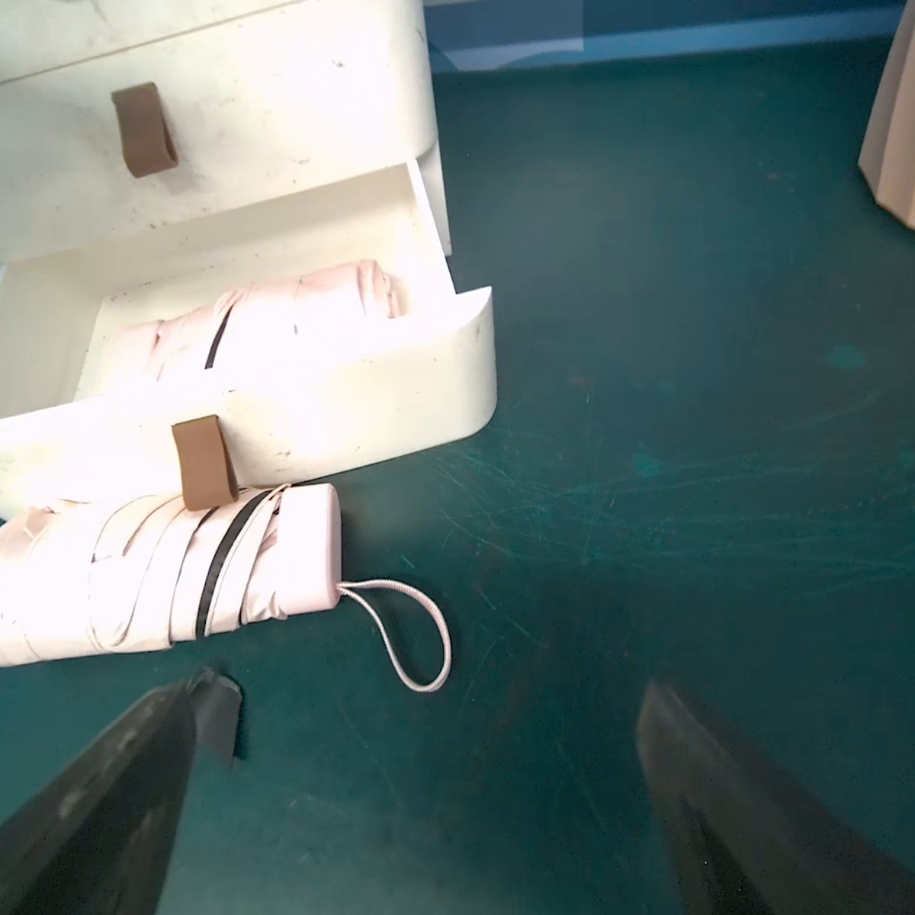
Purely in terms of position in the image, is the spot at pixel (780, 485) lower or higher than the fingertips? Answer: higher
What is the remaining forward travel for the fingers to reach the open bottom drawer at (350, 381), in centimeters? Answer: 15.3
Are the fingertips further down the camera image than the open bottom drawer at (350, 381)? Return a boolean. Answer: true
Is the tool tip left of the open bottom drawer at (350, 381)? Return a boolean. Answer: false
